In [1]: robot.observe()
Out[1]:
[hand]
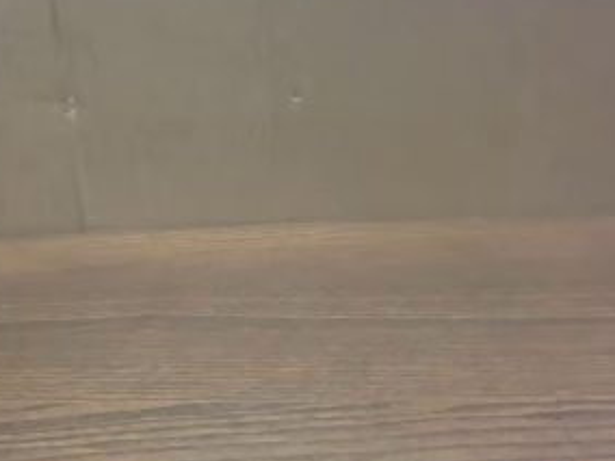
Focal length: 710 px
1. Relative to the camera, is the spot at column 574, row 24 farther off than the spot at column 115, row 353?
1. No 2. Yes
2
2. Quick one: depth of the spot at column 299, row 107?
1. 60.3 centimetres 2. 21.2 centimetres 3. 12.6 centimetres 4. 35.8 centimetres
1
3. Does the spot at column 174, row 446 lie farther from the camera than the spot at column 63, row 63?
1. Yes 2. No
2
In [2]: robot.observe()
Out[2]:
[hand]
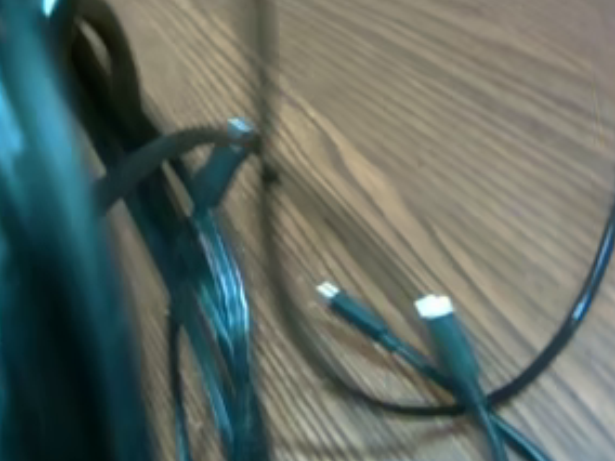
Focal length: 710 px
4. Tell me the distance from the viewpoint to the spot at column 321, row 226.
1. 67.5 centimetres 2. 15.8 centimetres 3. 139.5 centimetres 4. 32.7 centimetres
4
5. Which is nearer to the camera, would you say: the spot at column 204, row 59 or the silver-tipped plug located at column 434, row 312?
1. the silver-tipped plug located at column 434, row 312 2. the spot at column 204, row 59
1
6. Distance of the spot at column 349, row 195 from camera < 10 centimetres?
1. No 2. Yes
1
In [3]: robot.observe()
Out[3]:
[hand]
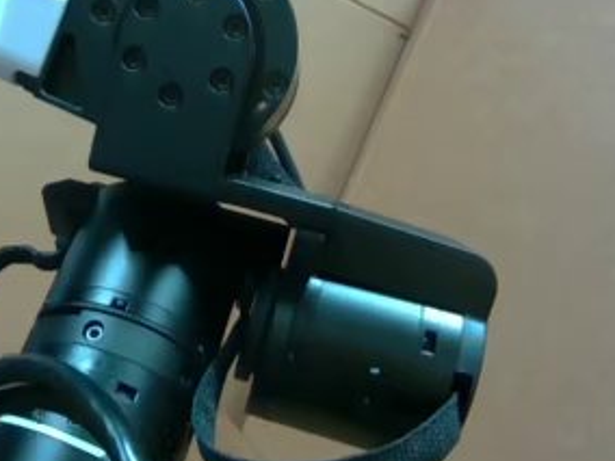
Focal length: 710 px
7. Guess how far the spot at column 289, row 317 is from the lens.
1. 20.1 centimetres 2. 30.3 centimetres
1
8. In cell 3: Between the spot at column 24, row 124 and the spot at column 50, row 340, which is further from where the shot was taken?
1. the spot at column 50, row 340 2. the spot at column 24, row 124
2
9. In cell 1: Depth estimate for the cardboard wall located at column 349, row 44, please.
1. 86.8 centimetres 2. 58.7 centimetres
2
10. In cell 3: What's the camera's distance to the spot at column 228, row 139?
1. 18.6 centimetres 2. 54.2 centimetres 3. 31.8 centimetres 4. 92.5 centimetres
1
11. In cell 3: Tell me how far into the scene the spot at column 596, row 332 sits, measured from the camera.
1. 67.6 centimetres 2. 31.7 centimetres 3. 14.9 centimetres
1
